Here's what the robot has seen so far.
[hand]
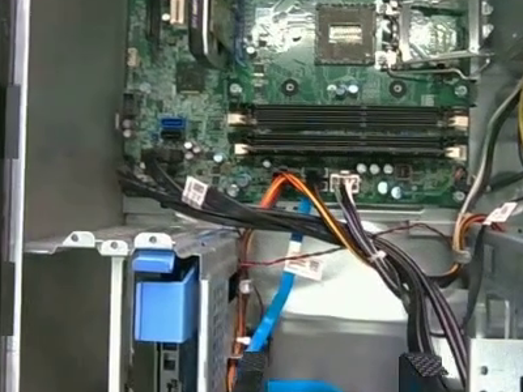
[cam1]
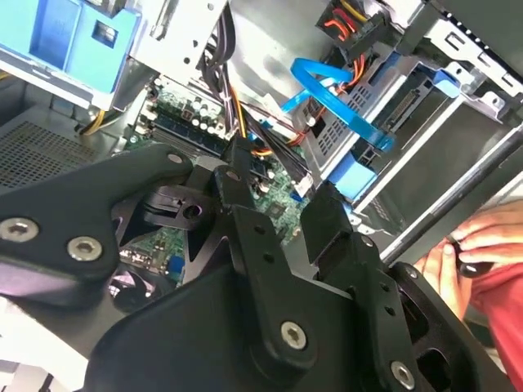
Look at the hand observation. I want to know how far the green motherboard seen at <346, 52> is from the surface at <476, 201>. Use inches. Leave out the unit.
5.3
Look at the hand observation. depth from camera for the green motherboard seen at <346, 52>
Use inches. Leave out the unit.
13.9
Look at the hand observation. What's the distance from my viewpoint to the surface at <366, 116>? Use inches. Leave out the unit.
13.7
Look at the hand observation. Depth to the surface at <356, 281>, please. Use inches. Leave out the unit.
14.8
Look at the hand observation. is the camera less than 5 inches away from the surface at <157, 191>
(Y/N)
N
